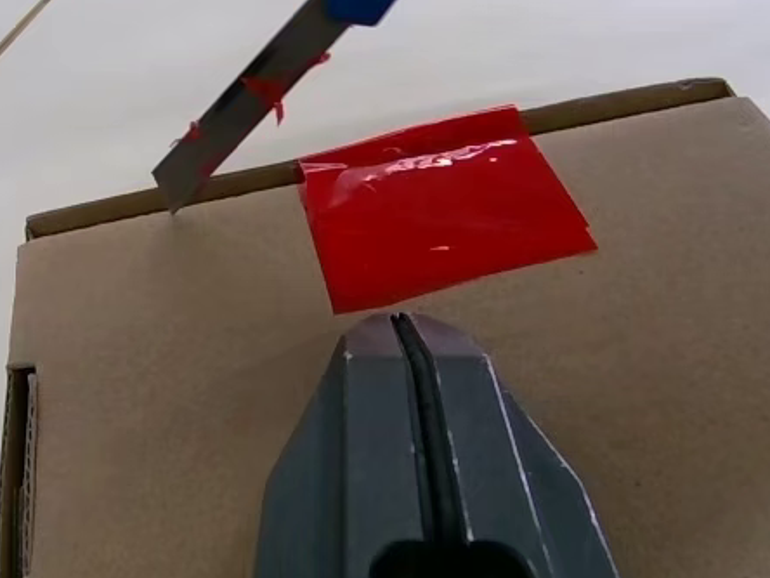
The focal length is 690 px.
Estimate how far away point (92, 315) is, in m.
0.114
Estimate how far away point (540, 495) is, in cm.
6.2
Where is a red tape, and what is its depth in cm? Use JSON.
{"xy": [427, 209], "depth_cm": 12.3}
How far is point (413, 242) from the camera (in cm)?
11.9
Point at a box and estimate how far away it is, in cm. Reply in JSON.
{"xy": [708, 361], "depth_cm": 10.1}
